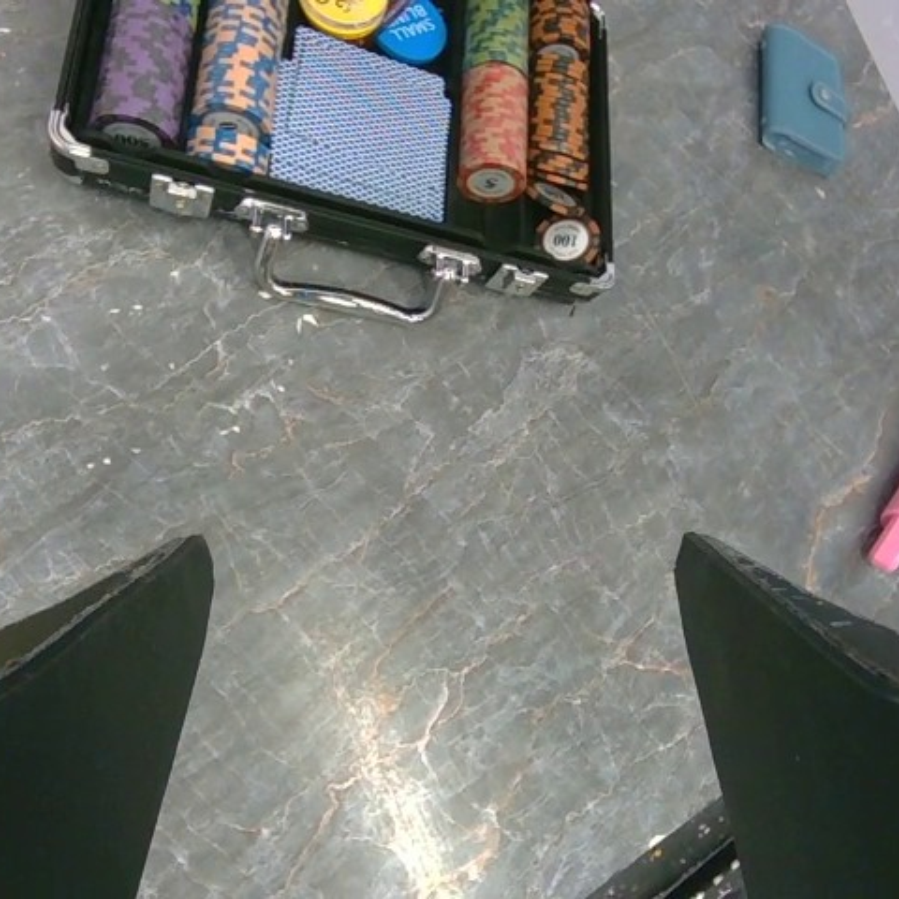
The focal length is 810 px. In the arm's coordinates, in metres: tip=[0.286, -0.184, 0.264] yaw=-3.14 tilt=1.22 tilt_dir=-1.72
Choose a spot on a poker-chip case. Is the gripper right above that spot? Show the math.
Poker-chip case: pixel (368, 229)
Spot straight below the gripper: (235, 648)
Error right in the image ≈ 0.044 m
Error up in the image ≈ 0.205 m
Image right, in the arm's axes = (cos(yaw), sin(yaw)) = (cos(-3.14), sin(-3.14)) = (-1.000, -0.002)
Image up, in the arm's axes = (-sin(yaw), cos(yaw)) = (0.002, -1.000)
Move = error right * image right + error up * image up = 0.044 * (-1.000, -0.002) + 0.205 * (0.002, -1.000) = (-0.044, -0.205) m
Goal = tip + move = (0.286, -0.184) + (-0.044, -0.205) = (0.242, -0.389) m
Distance to move = sqrt((-0.044)^2 + (-0.205)^2) = 0.210 m
Lined up (within 0.02 m)? 0.210 >= 0.02, so no
